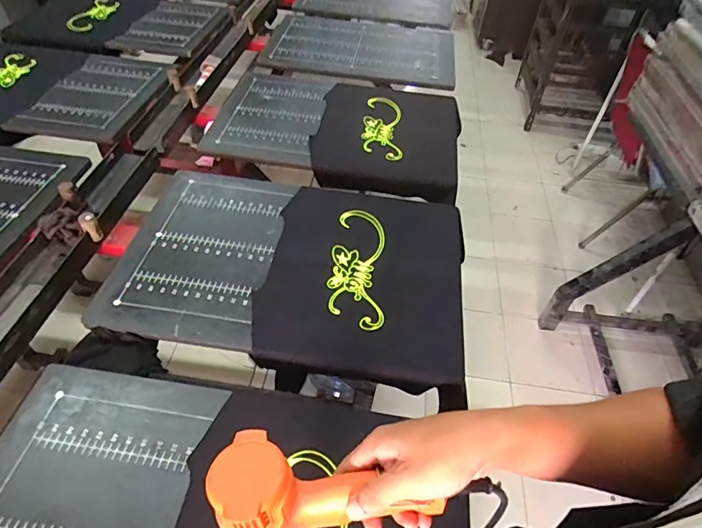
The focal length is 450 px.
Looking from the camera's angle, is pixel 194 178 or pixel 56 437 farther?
pixel 194 178

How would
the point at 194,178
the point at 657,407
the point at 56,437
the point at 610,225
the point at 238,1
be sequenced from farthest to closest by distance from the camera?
the point at 610,225
the point at 238,1
the point at 194,178
the point at 56,437
the point at 657,407

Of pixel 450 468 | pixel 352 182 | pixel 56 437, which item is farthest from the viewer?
pixel 352 182

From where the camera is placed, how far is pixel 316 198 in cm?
94.5

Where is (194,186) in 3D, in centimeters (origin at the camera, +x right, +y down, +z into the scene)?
(-33.0, -16.3, 94.7)

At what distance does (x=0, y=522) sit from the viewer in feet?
1.70

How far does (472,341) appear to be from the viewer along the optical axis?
6.631 ft

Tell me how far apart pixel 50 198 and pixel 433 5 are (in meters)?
1.61

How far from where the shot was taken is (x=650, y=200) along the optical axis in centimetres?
203.0

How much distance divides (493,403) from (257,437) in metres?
1.53

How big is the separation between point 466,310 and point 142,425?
158.3 cm

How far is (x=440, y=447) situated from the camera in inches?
13.24

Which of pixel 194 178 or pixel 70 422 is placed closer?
pixel 70 422

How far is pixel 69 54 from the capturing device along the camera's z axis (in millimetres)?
1357

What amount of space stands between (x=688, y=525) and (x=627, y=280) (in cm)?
214.8

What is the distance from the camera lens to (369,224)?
89.7cm

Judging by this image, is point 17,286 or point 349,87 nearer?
point 17,286

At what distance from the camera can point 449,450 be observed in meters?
0.34

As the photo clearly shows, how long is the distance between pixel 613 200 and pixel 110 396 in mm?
2670

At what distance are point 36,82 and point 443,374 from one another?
56.15 inches

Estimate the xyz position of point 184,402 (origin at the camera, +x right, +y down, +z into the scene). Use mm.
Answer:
(-232, 193, 625)

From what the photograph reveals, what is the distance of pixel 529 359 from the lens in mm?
2030

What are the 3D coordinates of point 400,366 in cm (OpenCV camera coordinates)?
(7.6, 15.8, 69.4)
